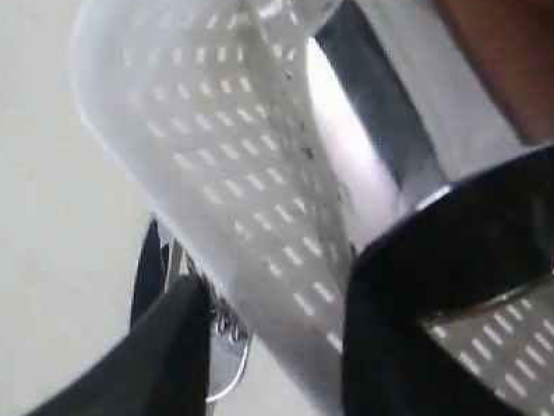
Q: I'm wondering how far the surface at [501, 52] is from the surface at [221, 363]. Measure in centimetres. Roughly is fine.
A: About 19 cm.
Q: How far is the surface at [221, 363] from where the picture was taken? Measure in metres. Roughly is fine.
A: Approximately 0.26 m.
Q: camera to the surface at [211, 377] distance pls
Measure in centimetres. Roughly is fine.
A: The surface at [211, 377] sits about 26 cm away.
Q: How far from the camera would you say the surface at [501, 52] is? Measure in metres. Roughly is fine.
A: It's 0.10 m away.
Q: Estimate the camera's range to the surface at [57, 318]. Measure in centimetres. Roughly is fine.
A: The depth is 31 cm.
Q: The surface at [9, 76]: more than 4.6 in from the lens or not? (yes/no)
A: yes
